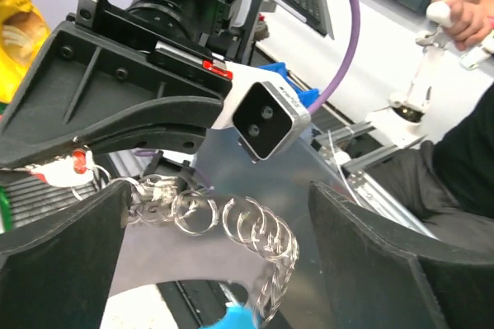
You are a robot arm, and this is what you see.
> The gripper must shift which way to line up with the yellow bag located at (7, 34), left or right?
left
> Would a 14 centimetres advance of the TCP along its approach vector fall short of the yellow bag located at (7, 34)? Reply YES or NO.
YES
